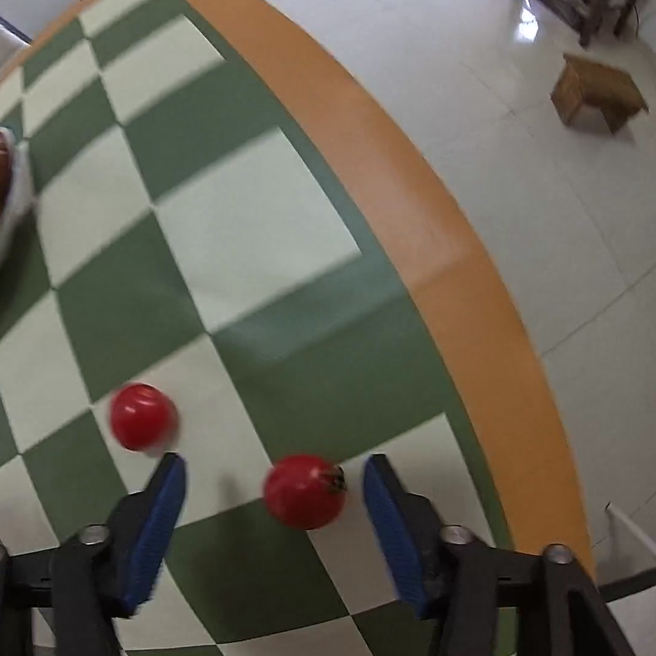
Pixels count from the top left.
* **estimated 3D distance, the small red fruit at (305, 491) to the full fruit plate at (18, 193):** 24.0 cm.
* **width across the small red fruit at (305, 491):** 3.3 cm.
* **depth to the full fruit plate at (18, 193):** 18.0 cm.
